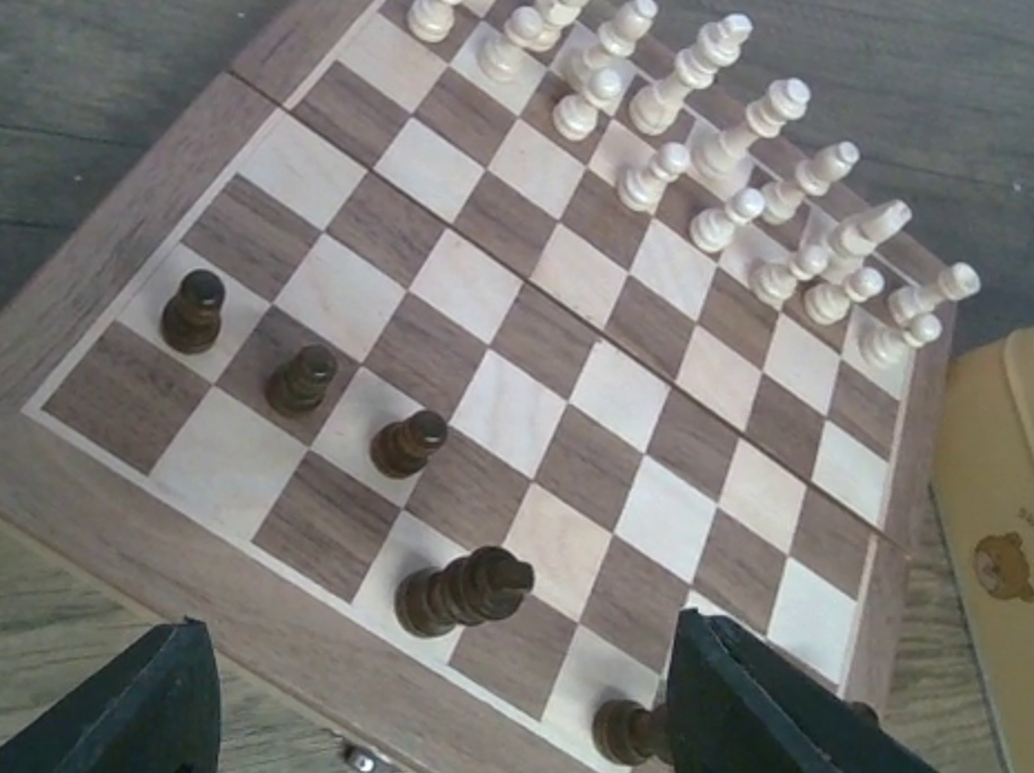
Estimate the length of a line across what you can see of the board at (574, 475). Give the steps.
Physical size ≈ 28.2 cm
Endpoints: (152, 151), (873, 705)
Size in pixels = √((873 - 152)² + (705 - 151)²) = 909 px
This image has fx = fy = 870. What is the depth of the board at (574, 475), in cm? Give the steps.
Distance = focal length × physical size / size in pixels = 870 × 28.2 / 909 = 27.0 cm
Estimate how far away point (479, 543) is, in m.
0.246
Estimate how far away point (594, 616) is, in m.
0.252
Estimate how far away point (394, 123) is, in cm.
28.7
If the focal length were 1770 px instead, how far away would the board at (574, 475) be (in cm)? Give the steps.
Distance = focal length × physical size / size in pixels = 1770 × 28.2 / 909 = 54.9 cm
